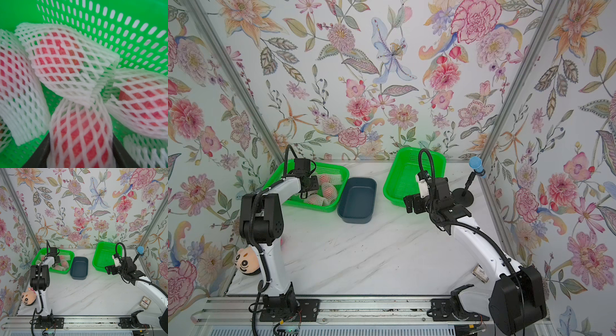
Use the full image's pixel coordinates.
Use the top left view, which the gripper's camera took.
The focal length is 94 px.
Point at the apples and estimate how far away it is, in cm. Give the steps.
Pixel: (61, 55)
Endpoints: (44, 85), (75, 30)
Size in the image = sqrt((75 - 44)^2 + (85 - 30)^2) = 63 px
Physical size: about 6.4 cm
Depth = focal length * physical size / size in the image = 94 * 6.4 / 63 = 9.5 cm
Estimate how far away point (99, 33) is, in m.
0.106
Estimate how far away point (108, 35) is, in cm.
10.3
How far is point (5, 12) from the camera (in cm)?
11.7
